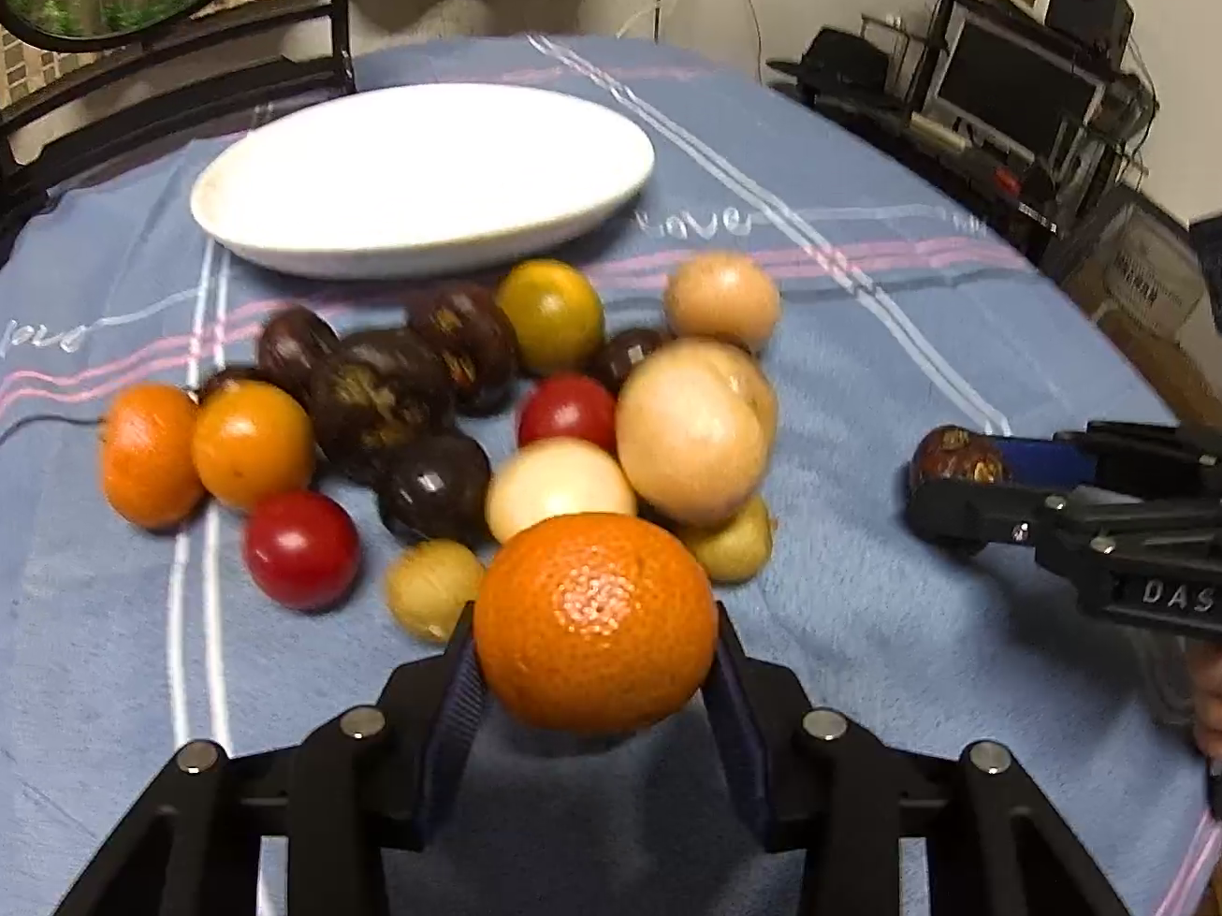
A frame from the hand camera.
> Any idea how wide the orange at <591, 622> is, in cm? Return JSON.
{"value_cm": 4.4}
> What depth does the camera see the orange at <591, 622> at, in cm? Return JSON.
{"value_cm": 9.0}
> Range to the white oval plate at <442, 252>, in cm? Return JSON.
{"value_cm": 20.1}
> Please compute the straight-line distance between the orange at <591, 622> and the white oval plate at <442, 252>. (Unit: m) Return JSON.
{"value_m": 0.163}
